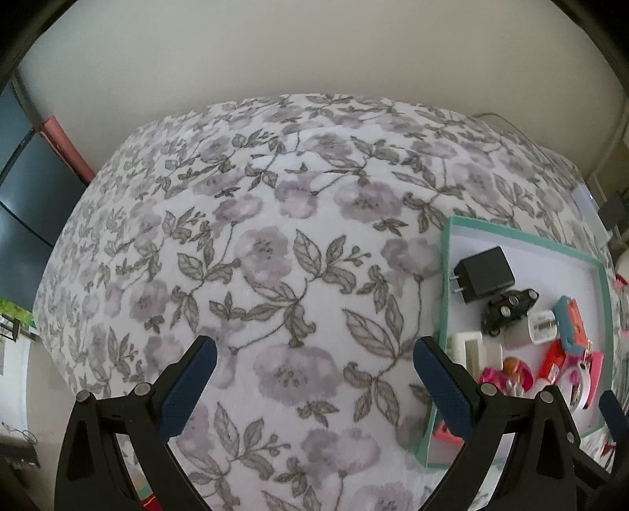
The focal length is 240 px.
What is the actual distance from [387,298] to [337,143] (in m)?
0.231

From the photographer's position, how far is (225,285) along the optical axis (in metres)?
0.247

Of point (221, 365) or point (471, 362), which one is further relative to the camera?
point (221, 365)

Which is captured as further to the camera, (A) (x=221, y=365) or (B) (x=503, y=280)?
(A) (x=221, y=365)

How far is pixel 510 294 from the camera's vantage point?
0.560ft

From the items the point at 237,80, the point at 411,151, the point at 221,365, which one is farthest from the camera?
the point at 237,80

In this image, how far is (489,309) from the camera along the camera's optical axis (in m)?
0.171

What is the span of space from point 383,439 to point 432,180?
0.295 meters

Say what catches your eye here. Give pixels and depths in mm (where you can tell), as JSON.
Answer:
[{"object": "dark panel", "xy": [28, 189]}, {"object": "tray", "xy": [446, 283], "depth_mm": 189}]

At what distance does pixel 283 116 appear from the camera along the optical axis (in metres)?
0.376

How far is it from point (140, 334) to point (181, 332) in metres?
0.070

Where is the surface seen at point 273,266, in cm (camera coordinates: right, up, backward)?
(-4.2, 0.4, -24.8)

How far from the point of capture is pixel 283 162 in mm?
299

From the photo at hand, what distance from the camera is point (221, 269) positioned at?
256 mm

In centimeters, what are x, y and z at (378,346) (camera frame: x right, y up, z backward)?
(5.7, -6.7, -20.0)

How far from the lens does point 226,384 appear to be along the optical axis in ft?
0.663

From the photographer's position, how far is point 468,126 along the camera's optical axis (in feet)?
1.016

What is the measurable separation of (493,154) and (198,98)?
691mm
